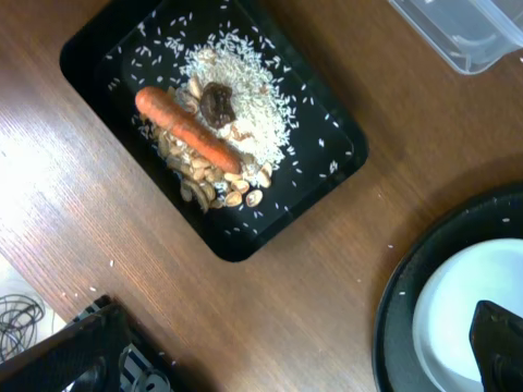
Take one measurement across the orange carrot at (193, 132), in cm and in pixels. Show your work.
Real size ≈ 12.0 cm
Edge pixels: (138, 91), (239, 167)
Size in the image = √((239 - 138)² + (167 - 91)²) = 126 px
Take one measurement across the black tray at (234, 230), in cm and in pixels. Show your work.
Real size ≈ 19.5 cm
Edge pixels: (141, 164), (287, 40)
Size in the image = √((287 - 141)² + (164 - 40)²) = 192 px
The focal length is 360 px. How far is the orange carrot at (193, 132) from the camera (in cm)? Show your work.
Distance = focal length × real size / size in the image = 360 × 12.0 / 126 = 34.3 cm
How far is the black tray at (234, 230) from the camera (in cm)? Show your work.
Distance = focal length × real size / size in the image = 360 × 19.5 / 192 = 36.6 cm
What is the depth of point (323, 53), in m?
0.365
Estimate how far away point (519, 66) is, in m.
0.361
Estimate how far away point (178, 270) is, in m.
0.393
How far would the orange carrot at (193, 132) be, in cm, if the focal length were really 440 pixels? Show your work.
Distance = focal length × real size / size in the image = 440 × 12.0 / 126 = 41.9 cm
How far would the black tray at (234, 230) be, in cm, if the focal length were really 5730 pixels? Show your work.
Distance = focal length × real size / size in the image = 5730 × 19.5 / 192 = 582.0 cm
